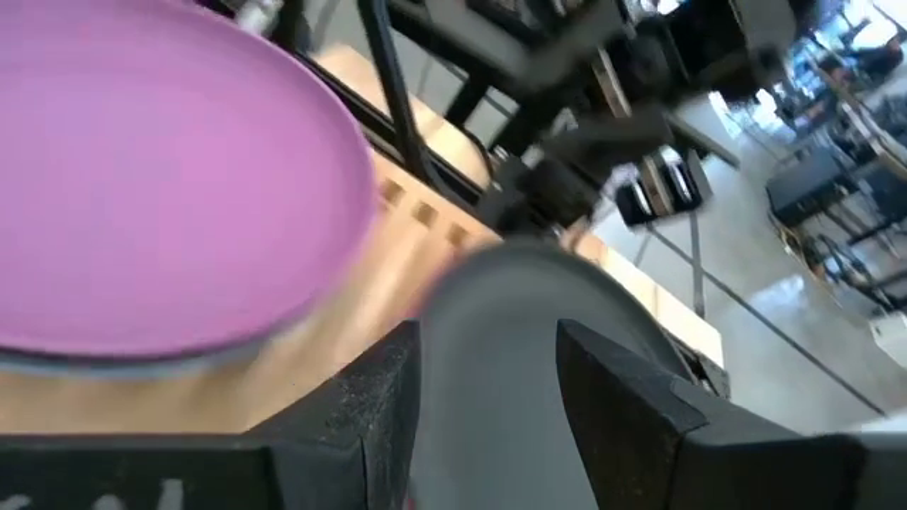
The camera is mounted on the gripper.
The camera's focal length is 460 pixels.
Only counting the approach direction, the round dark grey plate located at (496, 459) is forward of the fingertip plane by 0.072 metres.
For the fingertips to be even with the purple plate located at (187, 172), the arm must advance 0.113 metres.
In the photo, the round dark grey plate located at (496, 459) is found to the right of the gripper.
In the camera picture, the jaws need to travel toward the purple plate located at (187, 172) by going up.
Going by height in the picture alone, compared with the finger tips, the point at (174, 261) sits higher.
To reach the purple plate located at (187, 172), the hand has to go left.
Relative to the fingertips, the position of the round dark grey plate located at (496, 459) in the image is lower.
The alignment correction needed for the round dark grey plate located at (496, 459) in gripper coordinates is 0.012 metres to the right and 0.109 metres down.
